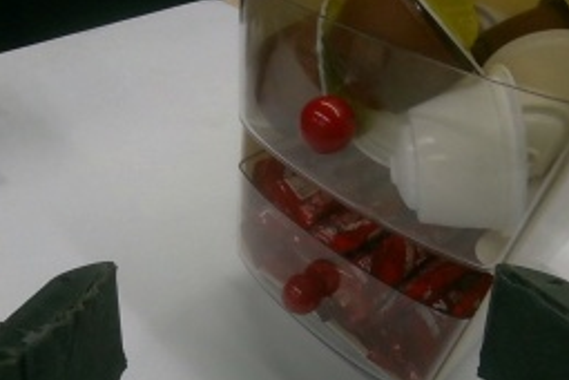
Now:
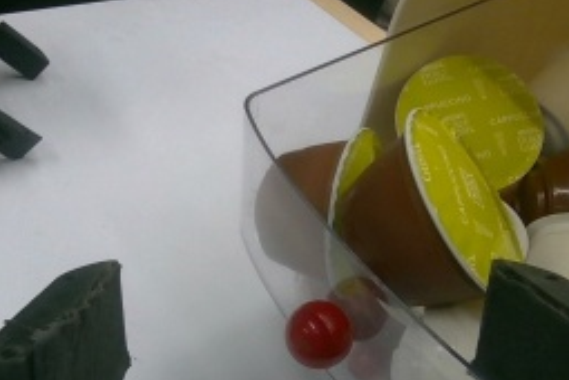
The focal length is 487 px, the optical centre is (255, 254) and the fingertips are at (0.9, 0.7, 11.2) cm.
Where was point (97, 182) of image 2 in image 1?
[46, 196]
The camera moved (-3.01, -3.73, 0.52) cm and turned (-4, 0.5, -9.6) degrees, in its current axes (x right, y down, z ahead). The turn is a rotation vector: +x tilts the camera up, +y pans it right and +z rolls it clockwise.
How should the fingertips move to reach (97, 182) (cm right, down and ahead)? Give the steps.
In image 1: (46, 196)
Lens distortion: small
Corrected for the turn = (46, 196) rotated by (4, -0.5, 9.6) degrees = (54, 126)
Parallax in y = 126 - 182 = -56 px
Pixels from centre = 126 - 254 = -128 px
Depth = (focal length * move down - pixels from centre * move ahead) / parallax = (487 * (-3.73) - (-128) * 0.52) / (-56) = (-1816.51 - (-66.56)) / (-56) = -1749.95 / (-56) = 31.2 cm
Right of the camera = (x - centre x) * depth / focal length = (97 - 255) * 31.2 / 487 = -10.1 cm
Down from the camera = (y - centre y) * depth / focal length = (182 - 254) * 31.2 / 487 = -4.6 cm
From the fingertips = (right, down, depth) - fingertips = (-10.1, -4.6, 31.2) - (0.9, 0.7, 11.2) = (-11.0, -5.3, 20.0) cm
Between the fingers? no
